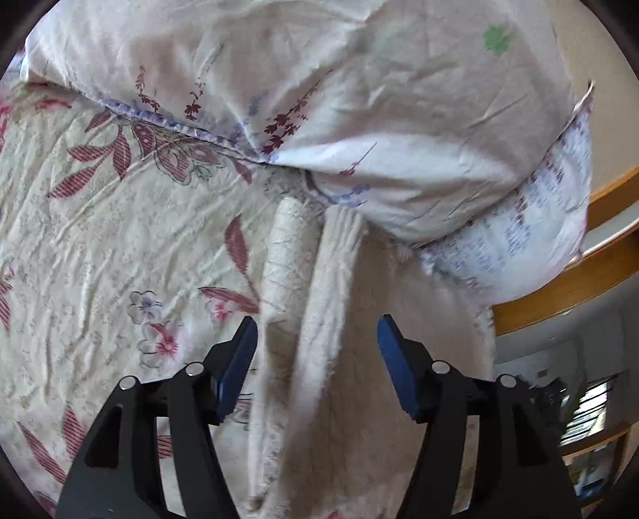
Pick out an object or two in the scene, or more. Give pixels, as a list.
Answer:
- folded sweater (344, 359)

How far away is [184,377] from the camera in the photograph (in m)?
0.07

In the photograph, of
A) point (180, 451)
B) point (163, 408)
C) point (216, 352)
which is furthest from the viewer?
point (216, 352)

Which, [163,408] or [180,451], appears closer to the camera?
[180,451]

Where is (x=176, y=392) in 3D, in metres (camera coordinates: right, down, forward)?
(-0.046, 0.041, 0.061)

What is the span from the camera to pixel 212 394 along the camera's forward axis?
6.8cm

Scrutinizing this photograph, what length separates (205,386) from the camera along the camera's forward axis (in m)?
0.07

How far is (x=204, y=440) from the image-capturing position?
46mm

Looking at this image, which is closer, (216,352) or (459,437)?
(459,437)

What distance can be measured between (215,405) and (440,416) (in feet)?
0.23

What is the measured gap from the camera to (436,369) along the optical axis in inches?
2.91

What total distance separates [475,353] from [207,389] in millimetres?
501

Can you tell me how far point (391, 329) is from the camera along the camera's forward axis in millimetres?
105

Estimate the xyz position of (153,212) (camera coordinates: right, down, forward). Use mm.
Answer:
(-130, -40, 157)

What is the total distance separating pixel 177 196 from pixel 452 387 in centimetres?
21.8

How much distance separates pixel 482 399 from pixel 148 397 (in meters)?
0.12

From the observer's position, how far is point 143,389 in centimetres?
6.3

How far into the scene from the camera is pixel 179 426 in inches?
1.91
